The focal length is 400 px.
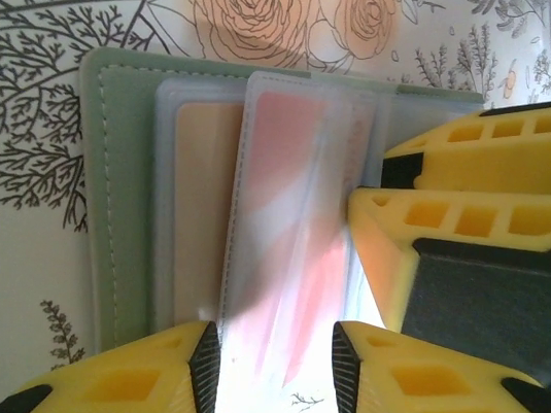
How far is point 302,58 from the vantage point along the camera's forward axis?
0.11 meters

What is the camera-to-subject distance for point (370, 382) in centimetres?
6.4

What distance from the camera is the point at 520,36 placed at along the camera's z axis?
0.19 meters

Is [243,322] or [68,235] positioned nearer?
[68,235]

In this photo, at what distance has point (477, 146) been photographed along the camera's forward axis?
0.12m

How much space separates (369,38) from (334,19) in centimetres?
1.7

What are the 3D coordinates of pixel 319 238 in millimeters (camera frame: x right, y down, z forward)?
(13, 10, 123)

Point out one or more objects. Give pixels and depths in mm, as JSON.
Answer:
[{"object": "sleeve", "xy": [274, 284], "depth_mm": 116}, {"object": "pink credit card", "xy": [286, 140], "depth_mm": 102}]

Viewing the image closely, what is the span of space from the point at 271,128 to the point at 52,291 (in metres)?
0.06

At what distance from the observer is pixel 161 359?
72 mm

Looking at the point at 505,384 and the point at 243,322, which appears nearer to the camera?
the point at 505,384

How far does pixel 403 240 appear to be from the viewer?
0.313 ft

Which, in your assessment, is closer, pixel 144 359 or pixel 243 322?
pixel 144 359

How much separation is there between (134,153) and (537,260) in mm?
82

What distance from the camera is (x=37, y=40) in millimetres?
67

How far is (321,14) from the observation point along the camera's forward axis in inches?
4.22

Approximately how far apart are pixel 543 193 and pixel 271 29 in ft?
0.29

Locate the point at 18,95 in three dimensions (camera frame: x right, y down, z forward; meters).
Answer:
(-0.045, -0.019, 0.067)
